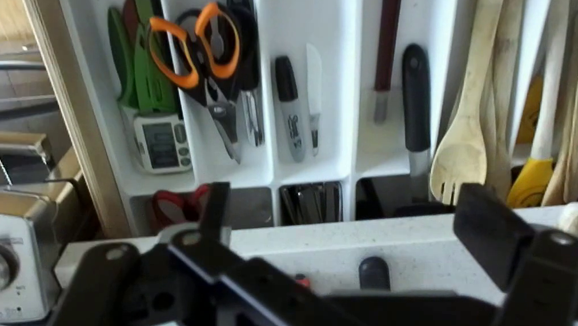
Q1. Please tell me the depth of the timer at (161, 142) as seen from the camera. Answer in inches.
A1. 19.5 inches.

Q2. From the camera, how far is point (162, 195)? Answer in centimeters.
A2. 50.2 centimeters.

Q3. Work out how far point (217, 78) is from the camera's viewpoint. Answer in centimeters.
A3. 42.4 centimeters.

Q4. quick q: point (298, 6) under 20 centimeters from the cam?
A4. No.

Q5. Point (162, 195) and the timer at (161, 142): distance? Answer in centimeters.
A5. 6.5 centimeters.

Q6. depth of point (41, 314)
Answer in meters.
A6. 0.406 meters.

